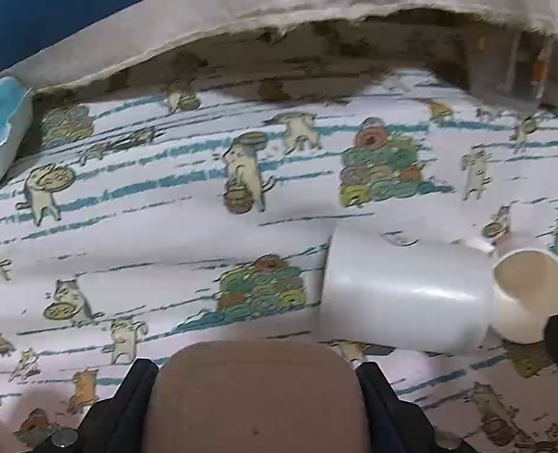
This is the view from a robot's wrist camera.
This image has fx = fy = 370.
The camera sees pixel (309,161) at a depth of 24 cm.
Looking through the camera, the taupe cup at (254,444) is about 8 cm away.
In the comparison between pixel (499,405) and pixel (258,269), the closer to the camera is pixel (499,405).
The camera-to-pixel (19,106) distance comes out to 23 cm.
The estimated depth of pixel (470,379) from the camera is 22 cm.
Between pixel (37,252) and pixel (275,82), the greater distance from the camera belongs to pixel (275,82).
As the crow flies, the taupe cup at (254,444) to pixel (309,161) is 19 cm.
